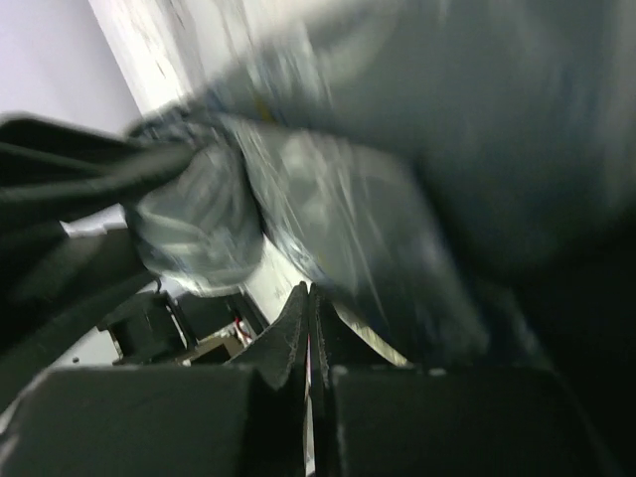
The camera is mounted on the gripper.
Prompt: Which is the more faraway one, the spot at pixel <511, 251> or the spot at pixel <372, 303>?
Response: the spot at pixel <372, 303>

Prompt: How far back from the lens is the spot at pixel <145, 110>?
Response: about 46.7 cm

Prompt: How distant is the spot at pixel <88, 36> from the spot at pixel <19, 342>?
Response: about 54.6 cm

Prompt: Find the distance between the spot at pixel <372, 303> and the spot at pixel <101, 76>.
Response: about 61.6 cm

Prompt: Depth estimate for the spot at pixel <328, 244>, please.
Response: about 9.8 cm

Prompt: Q: distance between the spot at pixel <145, 110> and the spot at pixel <511, 251>?
Response: about 49.9 cm

Prompt: The spot at pixel <88, 36> — depth?
Response: about 52.2 cm

